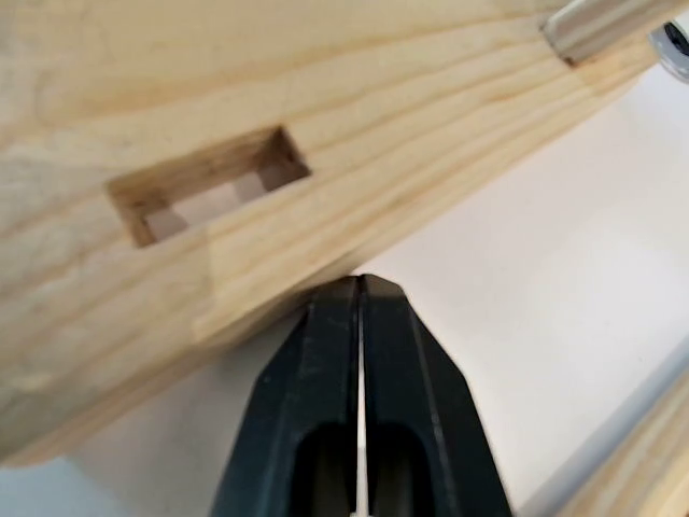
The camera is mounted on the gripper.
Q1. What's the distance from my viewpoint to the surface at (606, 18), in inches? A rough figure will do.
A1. Roughly 4 in from the viewpoint.

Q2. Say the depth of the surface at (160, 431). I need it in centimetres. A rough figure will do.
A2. It's 8 cm away.

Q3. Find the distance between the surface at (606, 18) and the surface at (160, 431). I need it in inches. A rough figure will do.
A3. roughly 7 in

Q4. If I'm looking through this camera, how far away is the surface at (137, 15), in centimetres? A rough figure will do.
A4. Looks like 7 cm.

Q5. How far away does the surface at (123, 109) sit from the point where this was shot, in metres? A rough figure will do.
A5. Roughly 0.06 m from the viewpoint.

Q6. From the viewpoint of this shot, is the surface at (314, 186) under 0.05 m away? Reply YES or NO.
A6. NO

